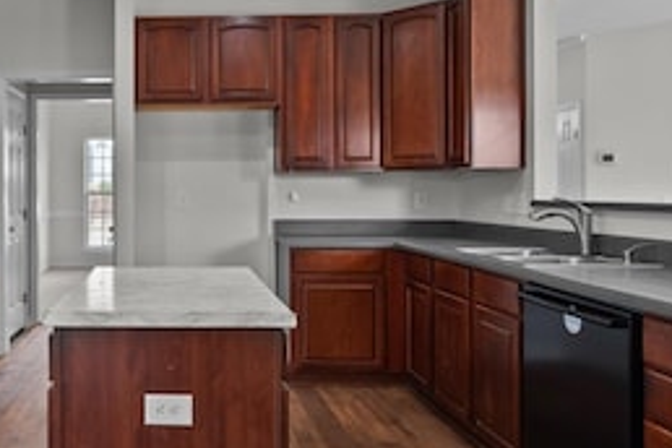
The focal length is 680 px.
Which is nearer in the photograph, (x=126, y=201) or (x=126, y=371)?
(x=126, y=371)

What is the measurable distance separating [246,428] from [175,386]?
0.21 meters

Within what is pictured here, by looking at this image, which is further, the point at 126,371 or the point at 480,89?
the point at 480,89

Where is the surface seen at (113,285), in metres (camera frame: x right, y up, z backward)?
(-0.74, -0.21, -2.14)

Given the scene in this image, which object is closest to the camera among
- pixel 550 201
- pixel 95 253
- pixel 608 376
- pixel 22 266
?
pixel 608 376

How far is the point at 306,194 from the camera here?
4.86 meters

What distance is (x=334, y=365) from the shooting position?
14.4ft

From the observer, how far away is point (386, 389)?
4.35 m

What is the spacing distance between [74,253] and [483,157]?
6.73 meters

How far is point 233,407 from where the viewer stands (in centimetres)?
176

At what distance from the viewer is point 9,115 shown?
4.60 metres

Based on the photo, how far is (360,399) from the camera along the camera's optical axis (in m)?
4.10

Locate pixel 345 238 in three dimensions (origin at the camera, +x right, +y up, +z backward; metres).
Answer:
(0.00, -0.09, -4.49)

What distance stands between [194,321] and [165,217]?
3.20 metres

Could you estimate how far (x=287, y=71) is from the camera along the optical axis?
4.46 metres

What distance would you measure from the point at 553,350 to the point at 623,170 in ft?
17.8

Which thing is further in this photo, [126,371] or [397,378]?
[397,378]

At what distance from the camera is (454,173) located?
16.4 ft

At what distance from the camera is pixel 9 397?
3600 mm

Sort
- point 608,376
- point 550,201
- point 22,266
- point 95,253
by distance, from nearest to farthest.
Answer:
point 608,376 → point 550,201 → point 22,266 → point 95,253

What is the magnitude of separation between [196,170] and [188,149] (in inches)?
6.3

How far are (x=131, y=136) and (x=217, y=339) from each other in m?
2.66

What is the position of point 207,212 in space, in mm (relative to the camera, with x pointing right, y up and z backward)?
(-948, 84, -4792)
